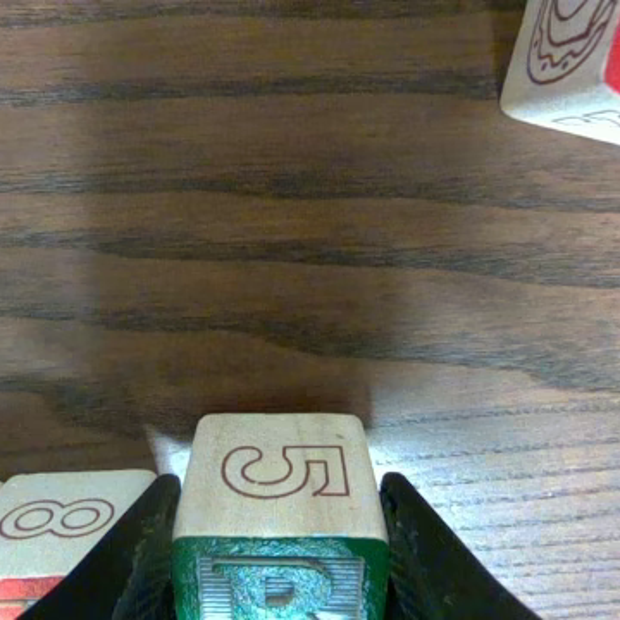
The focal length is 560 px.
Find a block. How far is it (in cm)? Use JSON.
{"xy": [278, 526], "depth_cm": 7.5}
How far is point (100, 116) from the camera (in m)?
0.094
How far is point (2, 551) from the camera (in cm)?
8.7
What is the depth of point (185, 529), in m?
0.075
